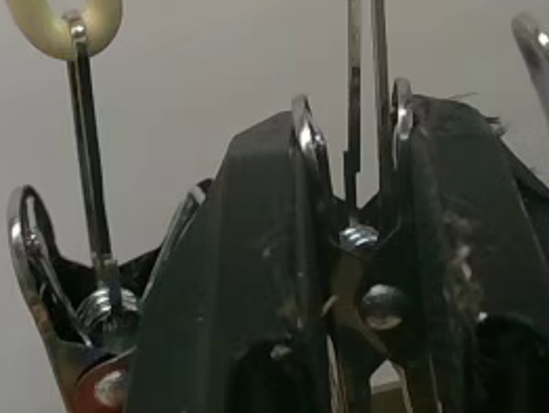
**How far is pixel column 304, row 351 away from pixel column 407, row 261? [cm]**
2.6

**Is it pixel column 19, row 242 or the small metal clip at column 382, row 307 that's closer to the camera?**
small metal clip at column 382, row 307

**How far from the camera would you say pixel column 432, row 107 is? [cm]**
9.3

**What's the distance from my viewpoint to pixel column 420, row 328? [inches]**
3.6

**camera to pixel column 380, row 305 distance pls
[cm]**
9.2

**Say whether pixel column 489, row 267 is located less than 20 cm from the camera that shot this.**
yes

